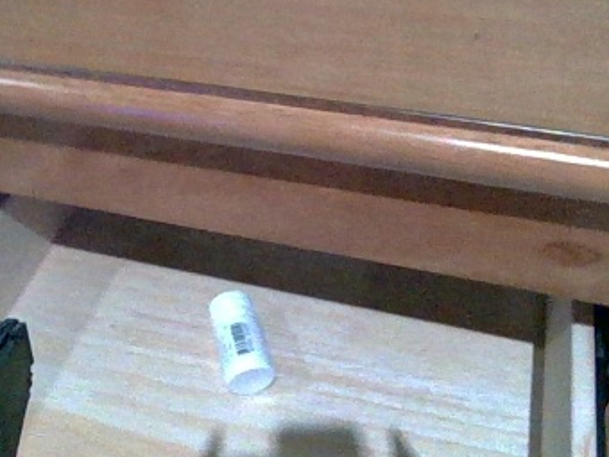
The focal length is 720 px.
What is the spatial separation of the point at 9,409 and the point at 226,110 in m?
0.185

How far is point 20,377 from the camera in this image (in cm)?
9.8

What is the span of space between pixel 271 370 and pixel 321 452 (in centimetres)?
5.3

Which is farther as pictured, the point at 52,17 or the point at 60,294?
the point at 60,294

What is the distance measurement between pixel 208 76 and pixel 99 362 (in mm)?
227

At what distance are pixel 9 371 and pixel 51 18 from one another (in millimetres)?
258

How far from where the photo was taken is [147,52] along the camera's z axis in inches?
11.34

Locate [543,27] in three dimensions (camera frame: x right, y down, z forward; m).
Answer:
(0.099, -0.083, 0.297)

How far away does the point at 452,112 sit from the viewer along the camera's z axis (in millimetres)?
255

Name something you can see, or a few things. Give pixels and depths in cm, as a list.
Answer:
- bottle (242, 339): 41.6 cm
- drawer (437, 395): 41.8 cm

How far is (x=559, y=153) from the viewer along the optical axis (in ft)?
0.799

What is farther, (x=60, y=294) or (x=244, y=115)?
(x=60, y=294)

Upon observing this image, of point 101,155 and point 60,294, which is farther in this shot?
point 60,294

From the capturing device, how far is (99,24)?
0.308m

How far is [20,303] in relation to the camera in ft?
1.474

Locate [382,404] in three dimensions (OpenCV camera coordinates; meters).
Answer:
(0.044, 0.099, 0.415)

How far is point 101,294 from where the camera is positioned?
460 mm

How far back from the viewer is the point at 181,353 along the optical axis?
1.425 feet
